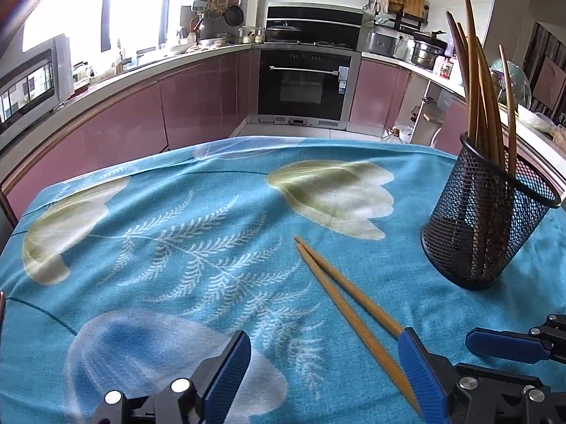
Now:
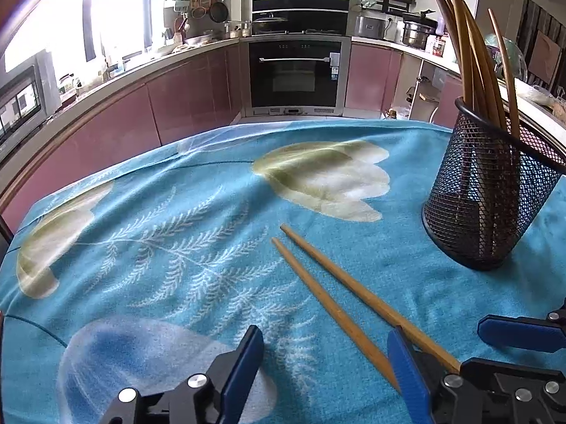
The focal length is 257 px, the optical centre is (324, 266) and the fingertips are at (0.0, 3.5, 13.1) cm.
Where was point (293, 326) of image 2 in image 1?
[303, 329]
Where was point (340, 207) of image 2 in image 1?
[347, 225]
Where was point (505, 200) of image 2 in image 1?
[497, 228]
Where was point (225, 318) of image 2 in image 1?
[242, 318]
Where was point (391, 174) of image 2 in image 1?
[395, 196]
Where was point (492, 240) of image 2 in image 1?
[483, 263]
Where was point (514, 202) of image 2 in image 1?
[505, 230]
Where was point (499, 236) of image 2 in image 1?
[490, 259]
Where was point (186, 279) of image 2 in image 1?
[204, 280]
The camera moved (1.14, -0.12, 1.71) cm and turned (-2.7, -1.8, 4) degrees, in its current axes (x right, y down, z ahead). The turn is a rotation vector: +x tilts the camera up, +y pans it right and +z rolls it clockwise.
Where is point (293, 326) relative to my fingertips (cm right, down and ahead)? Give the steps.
Match in image 1: (303, 329)
Lens distortion: small
Without the rotation = (303, 329) rotated by (2.7, 1.8, -4) degrees = (315, 317)
Disparity in x = 315 - 293 = 22 px
Pixels from centre = 315 - 324 = -9 px
Depth = (focal length * move right - pixels from centre * move ahead) / disparity = (257 * 1.14 - (-9) * 1.71) / 22 = (292.98 - (-15.39)) / 22 = 308.37 / 22 = 14.0 cm
Right of the camera = (x - centre x) * depth / focal length = (293 - 324) * 14.0 / 257 = -1.7 cm
Down from the camera = (y - centre y) * depth / focal length = (326 - 266) * 14.0 / 257 = 3.3 cm
From the fingertips = (right, down, depth) - fingertips = (-1.7, 3.3, 14.0) - (0.0, 3.5, 13.1) = (-1.7, -0.2, 0.9) cm
Between the fingers? maybe
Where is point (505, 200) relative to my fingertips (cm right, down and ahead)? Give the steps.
Match in image 1: (497, 228)
Lens distortion: too large to triangulate
Depth: about 12.1 cm
Right of the camera: about 10.7 cm
Down from the camera: about -3.9 cm
From the fingertips = (right, down, depth) - fingertips = (10.7, -3.9, 12.1) - (0.0, 3.5, 13.1) = (10.7, -7.4, -1.0) cm
Between the fingers? no
